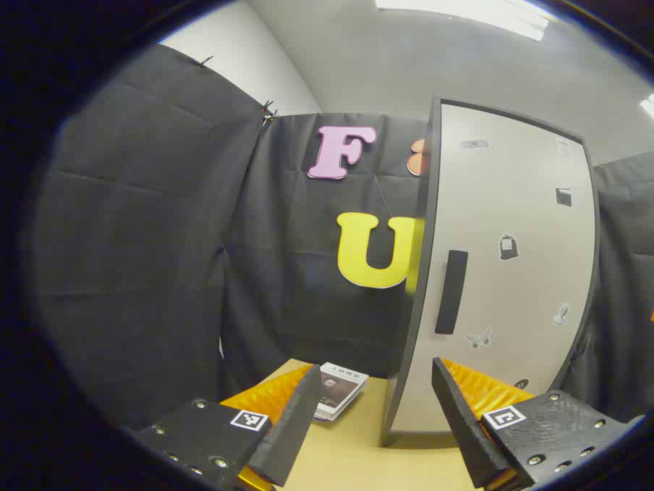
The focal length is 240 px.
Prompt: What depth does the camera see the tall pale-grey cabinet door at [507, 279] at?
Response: Close to 29.4 cm.

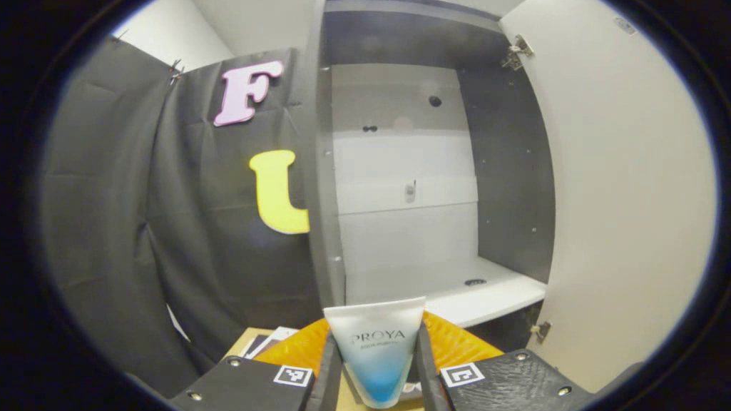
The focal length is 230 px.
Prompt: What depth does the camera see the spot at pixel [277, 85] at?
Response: Close to 59.7 cm.

